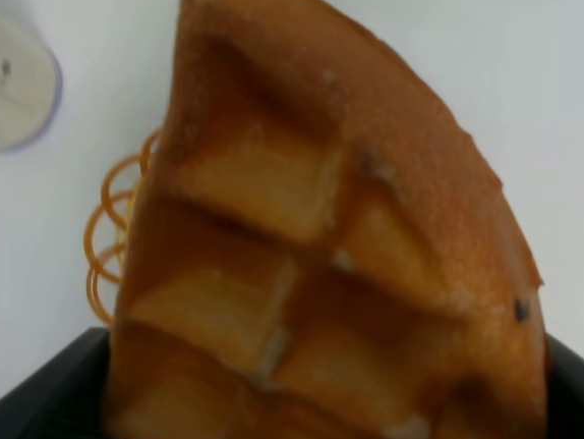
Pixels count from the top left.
Question: what depth is the waffle seen at <318, 249> at
Use inches. Digits only. Write 'not visible' for anything that's not in the picture.
Answer: 3.3

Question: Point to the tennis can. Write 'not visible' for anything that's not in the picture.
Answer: not visible

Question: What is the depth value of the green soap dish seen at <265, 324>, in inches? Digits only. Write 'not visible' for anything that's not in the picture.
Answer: not visible

